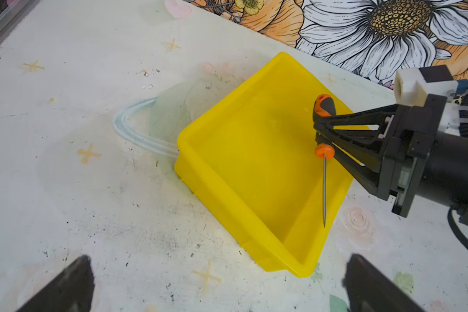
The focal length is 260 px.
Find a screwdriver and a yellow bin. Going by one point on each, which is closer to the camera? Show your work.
Screwdriver: at (323, 103), depth ~ 30.0 cm
Yellow bin: at (249, 166), depth ~ 36.6 cm
Comparison: 30.0 < 36.6
Closer to the camera: screwdriver
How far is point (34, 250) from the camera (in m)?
0.243
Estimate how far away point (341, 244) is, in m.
0.358
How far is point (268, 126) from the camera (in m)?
0.415
